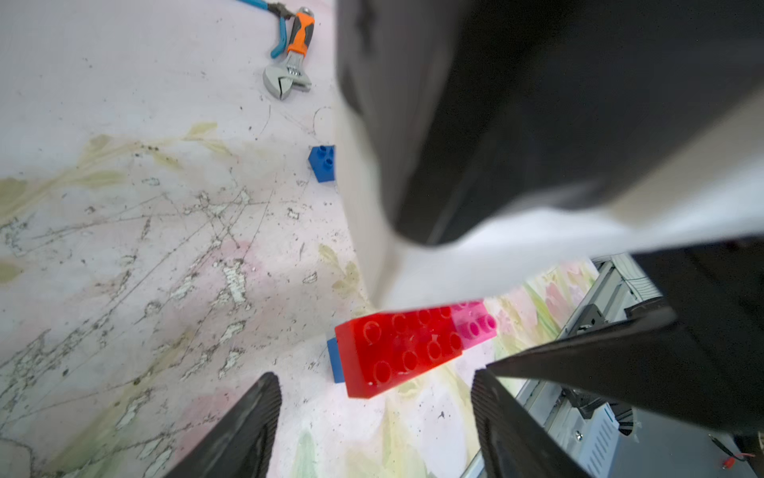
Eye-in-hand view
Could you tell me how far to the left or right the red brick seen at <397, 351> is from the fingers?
10 millimeters to the right.
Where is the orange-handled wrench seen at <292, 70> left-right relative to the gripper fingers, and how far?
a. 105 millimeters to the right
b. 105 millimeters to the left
b
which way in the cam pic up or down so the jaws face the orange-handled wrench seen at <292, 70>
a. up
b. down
a
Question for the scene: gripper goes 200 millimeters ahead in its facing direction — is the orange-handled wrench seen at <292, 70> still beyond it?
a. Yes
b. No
a
